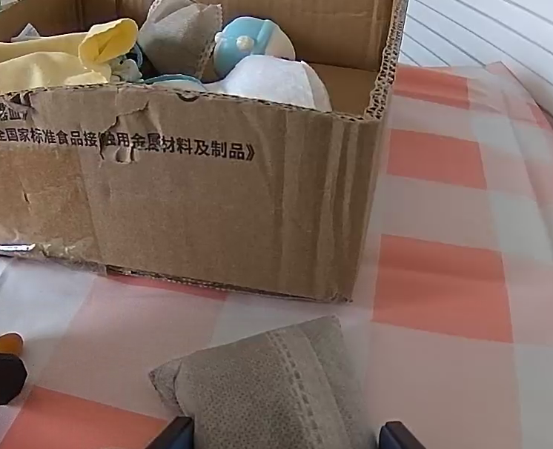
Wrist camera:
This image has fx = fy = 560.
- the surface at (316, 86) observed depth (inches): 11.4
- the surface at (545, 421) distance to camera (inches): 6.5
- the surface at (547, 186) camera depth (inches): 11.8
